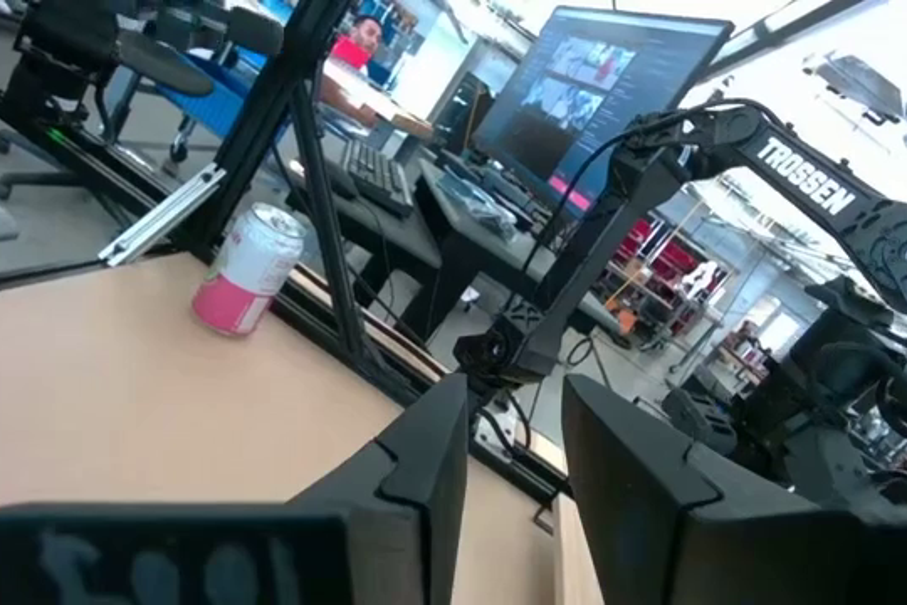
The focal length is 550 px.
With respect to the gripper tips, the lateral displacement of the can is 0.20 meters to the left.
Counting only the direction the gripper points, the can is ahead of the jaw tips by 0.38 meters.
